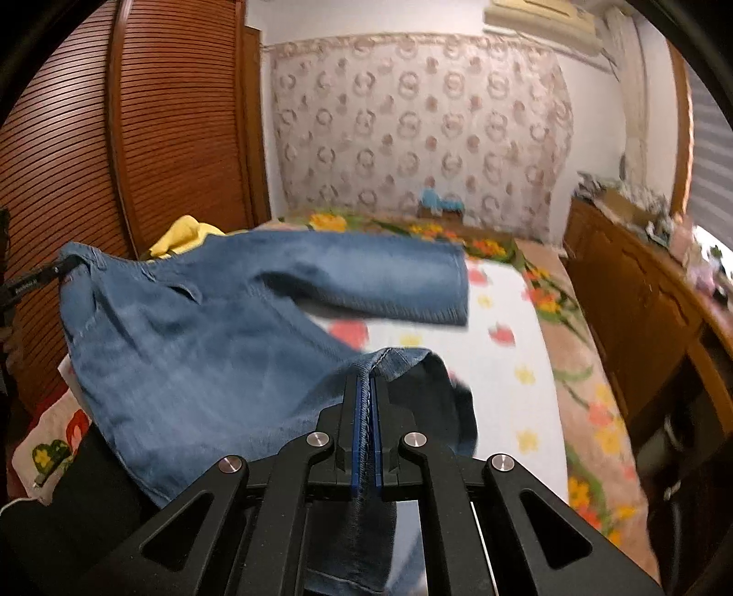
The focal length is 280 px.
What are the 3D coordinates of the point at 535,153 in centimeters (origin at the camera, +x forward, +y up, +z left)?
(146.6, 108.6, -115.3)

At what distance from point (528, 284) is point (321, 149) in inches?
68.64

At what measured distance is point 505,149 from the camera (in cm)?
153.6

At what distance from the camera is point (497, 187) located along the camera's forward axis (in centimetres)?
171.1

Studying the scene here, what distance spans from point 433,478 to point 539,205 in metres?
2.171

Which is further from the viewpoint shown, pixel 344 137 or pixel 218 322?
pixel 344 137

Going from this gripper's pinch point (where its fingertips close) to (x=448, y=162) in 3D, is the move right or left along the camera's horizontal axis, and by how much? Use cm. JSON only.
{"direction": "right", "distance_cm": 57.0}

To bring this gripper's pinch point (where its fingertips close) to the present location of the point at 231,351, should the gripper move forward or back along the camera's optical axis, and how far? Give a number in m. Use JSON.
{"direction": "forward", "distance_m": 0.136}

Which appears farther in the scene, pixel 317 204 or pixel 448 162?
pixel 317 204

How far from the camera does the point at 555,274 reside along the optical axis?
107.1 cm

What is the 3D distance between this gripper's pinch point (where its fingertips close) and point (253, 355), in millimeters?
173

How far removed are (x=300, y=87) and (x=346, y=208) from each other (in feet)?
3.520

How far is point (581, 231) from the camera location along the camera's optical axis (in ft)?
4.789

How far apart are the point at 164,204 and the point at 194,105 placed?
17.13 inches

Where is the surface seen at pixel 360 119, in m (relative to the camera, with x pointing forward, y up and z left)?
(1.700, 1.373, 0.039)

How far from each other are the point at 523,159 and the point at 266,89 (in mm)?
1994

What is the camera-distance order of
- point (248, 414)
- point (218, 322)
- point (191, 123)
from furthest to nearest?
point (191, 123) → point (218, 322) → point (248, 414)

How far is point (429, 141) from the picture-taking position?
66.20 inches

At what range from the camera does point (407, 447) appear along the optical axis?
0.242ft

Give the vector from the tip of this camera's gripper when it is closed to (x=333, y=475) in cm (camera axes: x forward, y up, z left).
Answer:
(-6.1, -0.7, 1.0)

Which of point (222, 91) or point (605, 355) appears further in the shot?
point (605, 355)

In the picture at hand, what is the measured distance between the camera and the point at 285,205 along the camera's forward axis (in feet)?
7.398

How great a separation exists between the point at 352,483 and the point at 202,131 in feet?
4.234

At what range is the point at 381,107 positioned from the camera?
1.612 m

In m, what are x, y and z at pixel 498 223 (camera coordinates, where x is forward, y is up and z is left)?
(1.850, 0.648, -0.959)

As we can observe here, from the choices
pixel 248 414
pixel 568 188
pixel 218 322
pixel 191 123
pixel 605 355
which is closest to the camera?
pixel 248 414

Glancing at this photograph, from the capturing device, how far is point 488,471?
64mm
